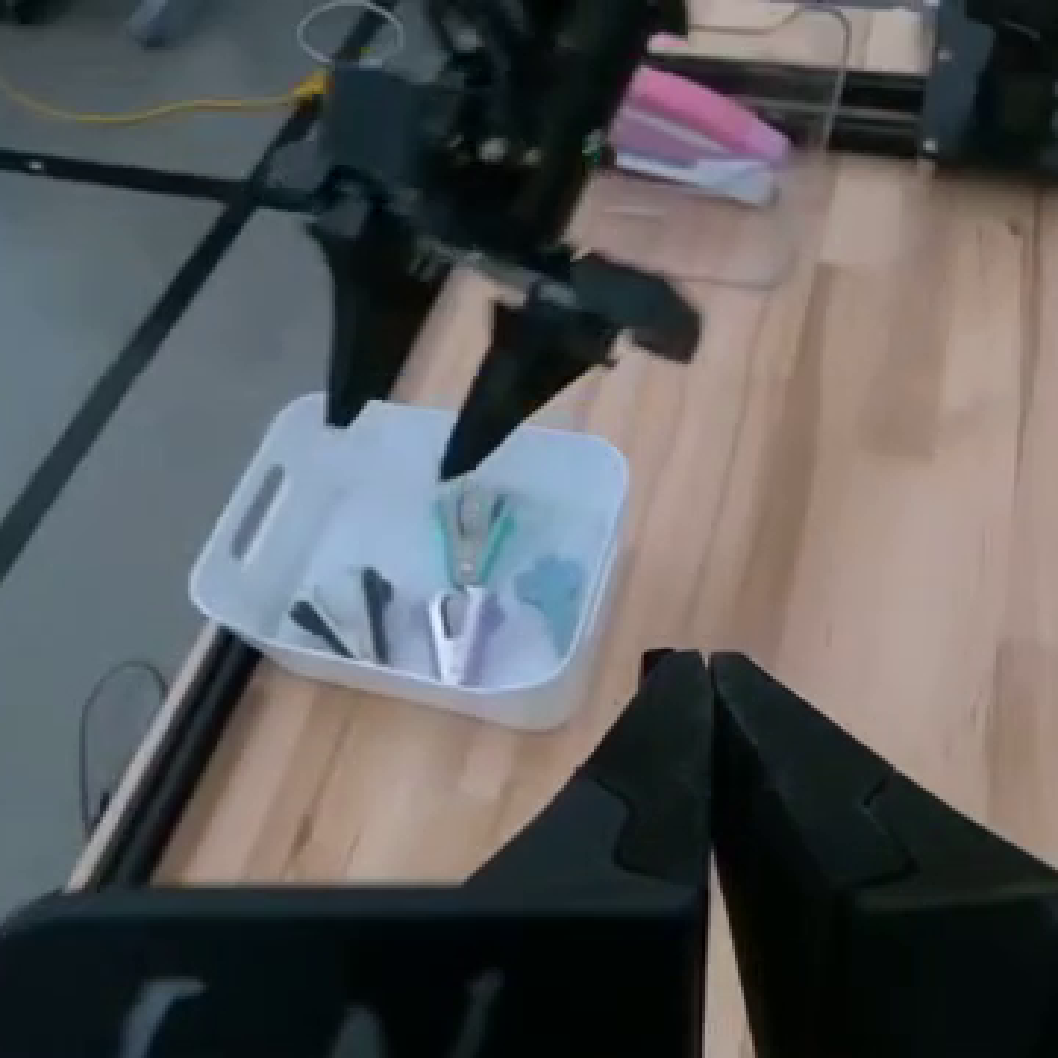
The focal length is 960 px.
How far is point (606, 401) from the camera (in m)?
0.601
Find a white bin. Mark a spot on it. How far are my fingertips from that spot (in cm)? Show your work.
Where the fingertips would meet: at (712, 704), depth ≈ 11.0 cm
White bin: at (339, 518), depth ≈ 56.4 cm
Forward = object depth - fingertip depth = 56.4 - 11.0 = 45.4 cm
Right of the fingertips ≈ -17.9 cm
Down from the fingertips ≈ -3.1 cm
Straight-line distance = √(forward² + right² + down²) = √(45.4² + (-17.9)² + (-3.1)²) = 48.9 cm
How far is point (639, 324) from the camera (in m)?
0.318
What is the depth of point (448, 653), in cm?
50.9
